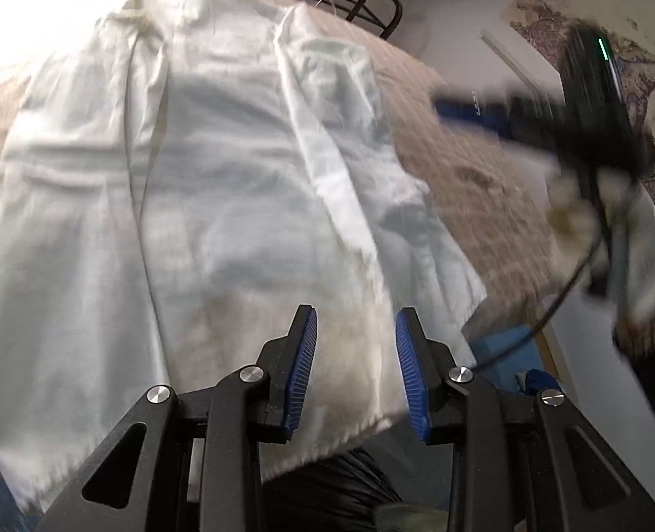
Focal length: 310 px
Of point <234, 111> and point <417, 20>, the one nearer the lens is point <234, 111>.
Of point <338, 370> and point <109, 318>, the one nearer the lens is point <109, 318>.
Of point <482, 4> and point <567, 213>, the one nearer the lens is point <567, 213>.
distance from point <482, 4> to point <234, 111> is roughly 152.9cm
